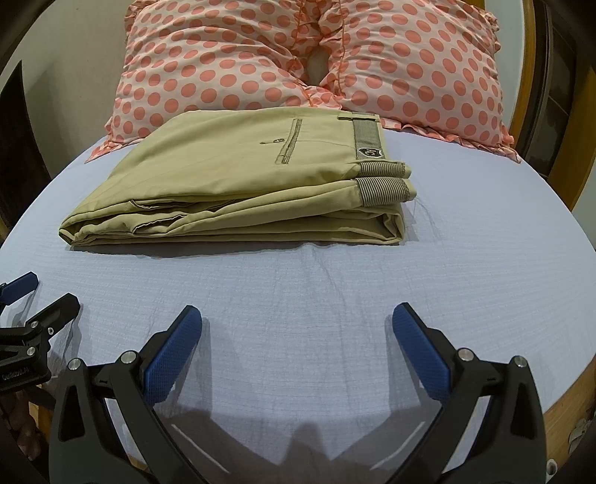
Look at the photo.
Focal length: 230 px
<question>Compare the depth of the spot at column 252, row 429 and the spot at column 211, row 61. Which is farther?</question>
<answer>The spot at column 211, row 61</answer>
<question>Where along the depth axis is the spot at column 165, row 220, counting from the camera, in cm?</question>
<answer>13.9 centimeters</answer>
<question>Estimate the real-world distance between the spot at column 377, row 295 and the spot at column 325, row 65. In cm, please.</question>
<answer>52.5 centimeters</answer>
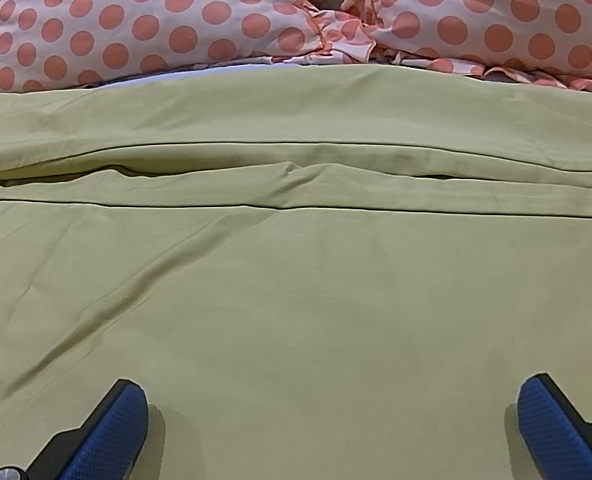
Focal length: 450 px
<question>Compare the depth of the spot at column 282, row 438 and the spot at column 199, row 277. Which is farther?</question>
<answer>The spot at column 199, row 277</answer>
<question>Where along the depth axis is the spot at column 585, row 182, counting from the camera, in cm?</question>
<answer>21.9 centimeters</answer>
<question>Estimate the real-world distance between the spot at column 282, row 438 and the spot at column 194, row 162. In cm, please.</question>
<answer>15.3 centimeters</answer>
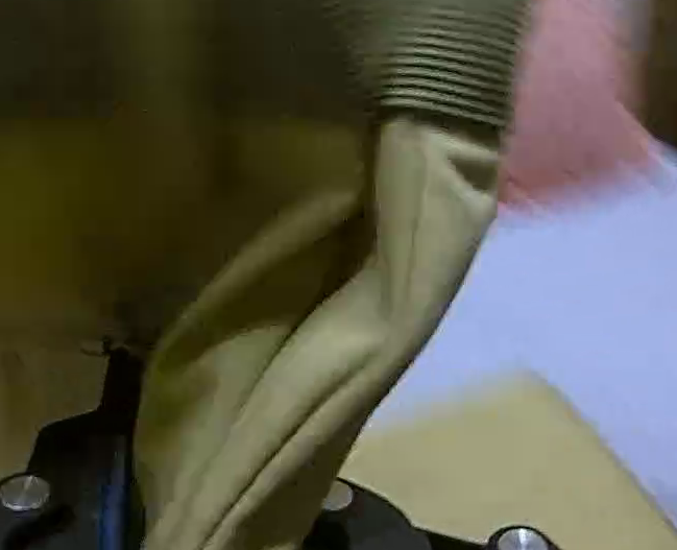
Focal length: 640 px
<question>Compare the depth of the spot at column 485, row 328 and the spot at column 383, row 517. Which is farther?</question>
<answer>The spot at column 485, row 328</answer>
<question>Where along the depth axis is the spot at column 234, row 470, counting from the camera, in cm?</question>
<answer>6.9 centimeters</answer>
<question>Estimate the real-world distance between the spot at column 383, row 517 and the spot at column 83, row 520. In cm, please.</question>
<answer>3.9 centimeters</answer>
